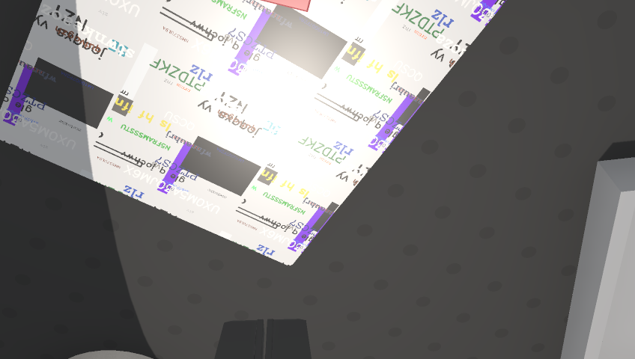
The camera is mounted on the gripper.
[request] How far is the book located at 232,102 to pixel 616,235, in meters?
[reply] 0.189 meters
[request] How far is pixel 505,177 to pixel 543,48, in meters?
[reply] 0.067 meters
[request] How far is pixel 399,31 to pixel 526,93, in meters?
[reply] 0.076 meters
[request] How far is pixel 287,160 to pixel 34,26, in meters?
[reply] 0.109 meters
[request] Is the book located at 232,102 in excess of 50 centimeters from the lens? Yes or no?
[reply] No
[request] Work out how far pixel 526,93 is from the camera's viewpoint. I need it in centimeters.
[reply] 26.8 centimeters
